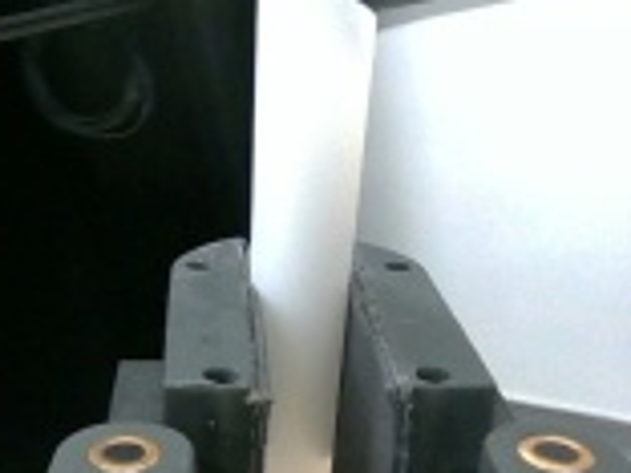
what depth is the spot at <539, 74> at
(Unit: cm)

158.3 centimetres or so.

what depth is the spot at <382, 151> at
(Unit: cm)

185.1 centimetres or so.

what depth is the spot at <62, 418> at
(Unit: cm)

161.3 centimetres or so.

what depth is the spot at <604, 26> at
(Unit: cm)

148.4 centimetres or so.

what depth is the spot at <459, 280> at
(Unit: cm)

184.2 centimetres or so.

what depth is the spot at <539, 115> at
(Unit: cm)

160.8 centimetres or so.

